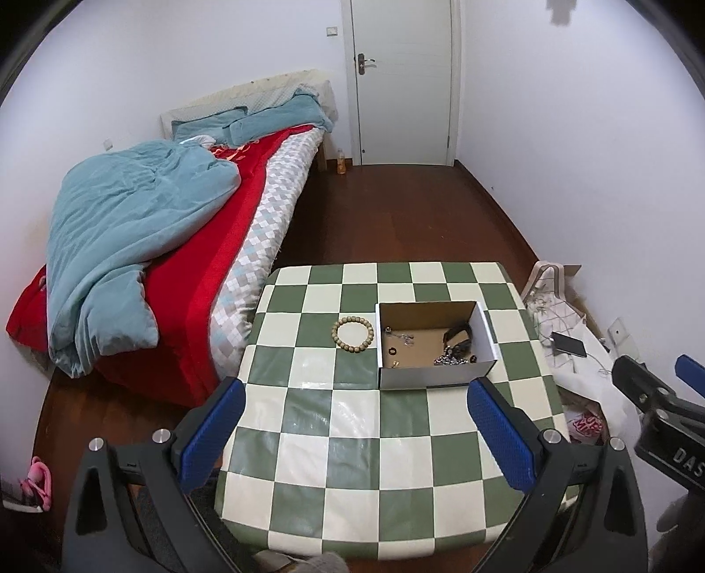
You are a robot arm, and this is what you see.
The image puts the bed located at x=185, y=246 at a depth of 636 millimeters.
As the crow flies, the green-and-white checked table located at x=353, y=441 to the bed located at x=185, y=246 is 638 millimeters.
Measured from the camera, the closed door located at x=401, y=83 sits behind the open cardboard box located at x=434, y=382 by 1318 millimeters.
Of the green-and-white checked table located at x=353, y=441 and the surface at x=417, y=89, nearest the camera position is the green-and-white checked table located at x=353, y=441.
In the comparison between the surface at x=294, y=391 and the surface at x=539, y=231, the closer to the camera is the surface at x=294, y=391.
